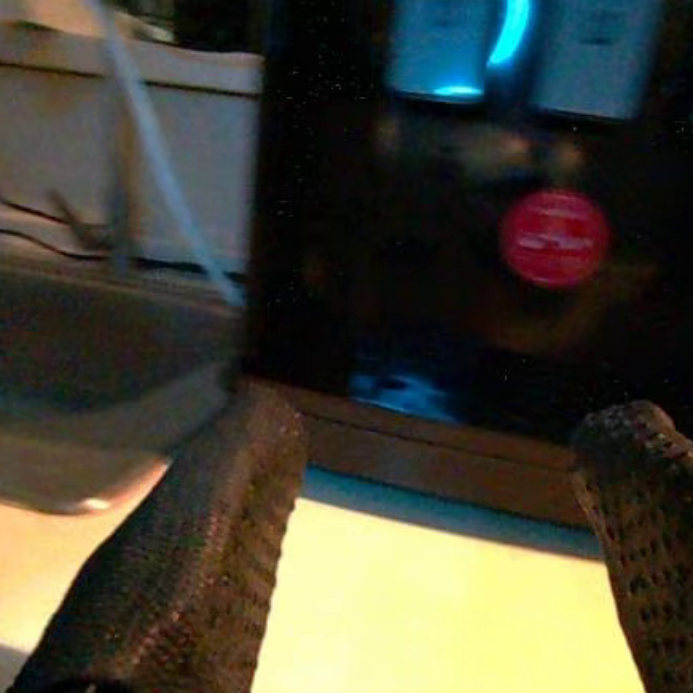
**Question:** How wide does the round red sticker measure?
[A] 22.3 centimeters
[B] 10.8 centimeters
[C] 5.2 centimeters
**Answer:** C

